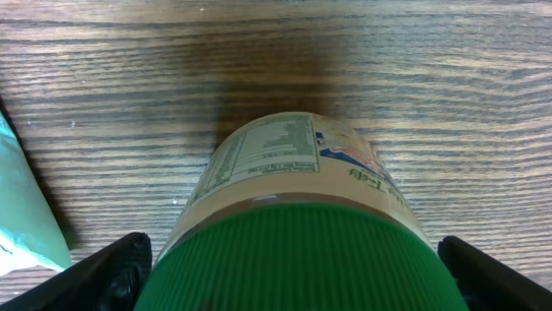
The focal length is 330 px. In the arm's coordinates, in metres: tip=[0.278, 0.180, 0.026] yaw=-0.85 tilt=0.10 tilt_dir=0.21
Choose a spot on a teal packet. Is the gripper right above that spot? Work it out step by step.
Teal packet: at (18, 235)
Spot straight below the gripper: (292, 192)
Error right in the picture: about -0.092 m
Error up in the picture: about -0.005 m
Picture right, in the arm's axes = (cos(yaw), sin(yaw)) = (cos(-0.85), sin(-0.85)) = (0.660, -0.751)
Picture up, in the arm's axes = (-sin(yaw), cos(yaw)) = (0.751, 0.660)
Move = error right * picture right + error up * picture up = -0.092 * (0.660, -0.751) + (-0.005) * (0.751, 0.660) = (-0.064, 0.066) m
Goal = tip + move = (0.278, 0.180) + (-0.064, 0.066) = (0.214, 0.246) m
Distance to move = sqrt((-0.064)^2 + 0.066^2) = 0.092 m
Lined up (within 0.02 m)? 0.092 >= 0.02, so no
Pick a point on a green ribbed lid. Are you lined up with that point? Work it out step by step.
Green ribbed lid: at (295, 258)
Spot straight below the gripper: (292, 192)
Error right in the picture: about -0.002 m
Error up in the picture: about 0.028 m, ignoring height (the point only appears below the landing spot because of the viewpoint)
Picture right, in the arm's axes = (cos(yaw), sin(yaw)) = (cos(-0.85), sin(-0.85)) = (0.660, -0.751)
Picture up, in the arm's axes = (-sin(yaw), cos(yaw)) = (0.751, 0.660)
Move = error right * picture right + error up * picture up = -0.002 * (0.660, -0.751) + 0.028 * (0.751, 0.660) = (0.020, 0.020) m
Goal = tip + move = (0.278, 0.180) + (0.020, 0.020) = (0.298, 0.200) m
Distance to move = sqrt(0.020^2 + 0.020^2) = 0.028 m
Lined up (within 0.02 m)? 0.028 >= 0.02, so no
